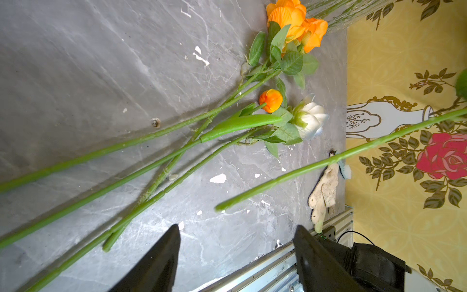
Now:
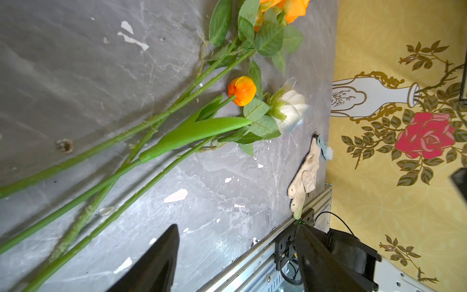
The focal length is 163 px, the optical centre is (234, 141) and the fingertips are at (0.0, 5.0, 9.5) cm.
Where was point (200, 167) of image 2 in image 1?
[236, 159]
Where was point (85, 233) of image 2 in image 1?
[161, 188]
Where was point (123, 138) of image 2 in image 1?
[190, 123]
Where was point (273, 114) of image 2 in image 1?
[295, 122]
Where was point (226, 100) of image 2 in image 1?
[258, 106]
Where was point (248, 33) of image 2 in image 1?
[277, 56]
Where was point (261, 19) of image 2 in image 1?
[285, 48]
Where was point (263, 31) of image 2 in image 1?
[287, 57]
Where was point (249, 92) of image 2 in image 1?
[277, 101]
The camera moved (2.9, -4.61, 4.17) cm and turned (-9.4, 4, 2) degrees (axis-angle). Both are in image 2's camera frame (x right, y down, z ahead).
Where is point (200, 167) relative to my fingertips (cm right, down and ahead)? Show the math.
Match in image 1: (236, 159)
Lens distortion: small
Without the rotation = (236, 159) rotated by (9.4, -4, -2) degrees = (225, 132)
Shift in y = 132 - 167 = -35 px
Pixels from centre = 132 - 141 = -9 px
Depth = (focal length * move down - pixels from centre * move ahead) / shift = (163 * (-4.61) - (-9) * 4.17) / (-35) = (-751.43 - (-37.53)) / (-35) = -713.9 / (-35) = 20.4 cm
Right of the camera: about -4.3 cm
Down from the camera: about 3.1 cm
Offset = (right, down, depth) - fingertips = (-4.3, 3.1, 20.4) - (0.0, 5.0, 9.5) = (-4.3, -1.9, 10.9) cm
Is that point where the fingertips would close? no
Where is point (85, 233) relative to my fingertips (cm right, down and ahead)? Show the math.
Match in image 1: (161, 188)
Lens distortion: small
Without the rotation = (161, 188) rotated by (9.4, -4, -2) degrees = (151, 164)
Shift in y = 164 - 233 = -69 px
Pixels from centre = 164 - 141 = 23 px
Depth = (focal length * move down - pixels from centre * move ahead) / shift = (163 * (-4.61) - 23 * 4.17) / (-69) = (-751.43 - 95.91) / (-69) = -847.34 / (-69) = 12.3 cm
Right of the camera: about -11.3 cm
Down from the camera: about 6.5 cm
Offset = (right, down, depth) - fingertips = (-11.3, 6.5, 12.3) - (0.0, 5.0, 9.5) = (-11.3, 1.5, 2.8) cm
Is that point where the fingertips would close? no
